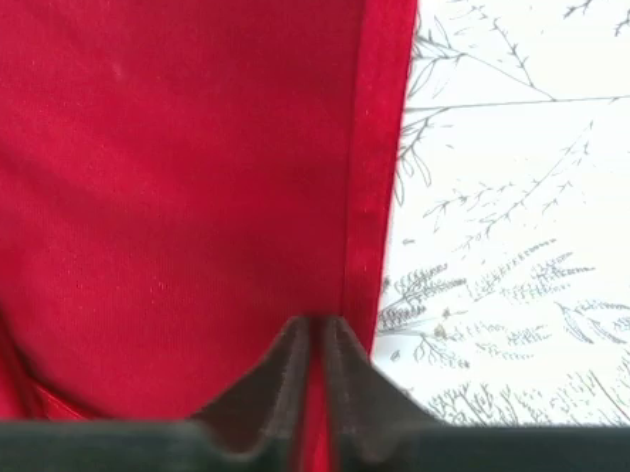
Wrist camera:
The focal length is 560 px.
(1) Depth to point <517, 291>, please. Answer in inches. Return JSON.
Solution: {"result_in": 6}
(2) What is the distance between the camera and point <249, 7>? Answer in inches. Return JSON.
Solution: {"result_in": 5}
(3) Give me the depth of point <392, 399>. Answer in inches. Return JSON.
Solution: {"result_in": 3}
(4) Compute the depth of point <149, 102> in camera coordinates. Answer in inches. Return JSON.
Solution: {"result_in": 5}
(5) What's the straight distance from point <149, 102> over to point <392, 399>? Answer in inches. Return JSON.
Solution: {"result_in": 3}
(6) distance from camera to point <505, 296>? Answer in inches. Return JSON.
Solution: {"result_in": 6}
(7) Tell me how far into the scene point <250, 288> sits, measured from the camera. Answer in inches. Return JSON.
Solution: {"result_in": 6}
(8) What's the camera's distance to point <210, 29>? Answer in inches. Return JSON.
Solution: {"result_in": 5}
